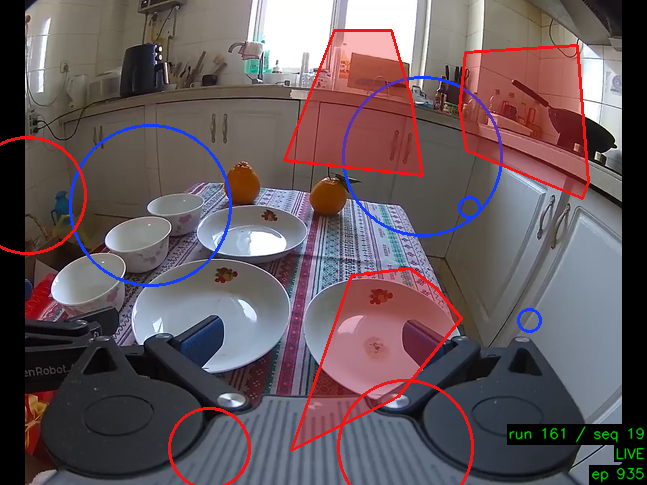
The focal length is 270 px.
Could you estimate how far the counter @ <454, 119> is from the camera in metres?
0.996 meters
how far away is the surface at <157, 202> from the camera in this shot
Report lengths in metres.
0.465 meters
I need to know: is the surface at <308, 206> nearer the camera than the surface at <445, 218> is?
yes
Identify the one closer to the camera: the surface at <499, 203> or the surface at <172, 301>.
the surface at <172, 301>
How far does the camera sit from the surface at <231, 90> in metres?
1.035 meters
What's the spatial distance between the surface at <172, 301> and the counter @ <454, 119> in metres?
1.230 meters
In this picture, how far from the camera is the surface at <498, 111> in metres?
1.101 meters
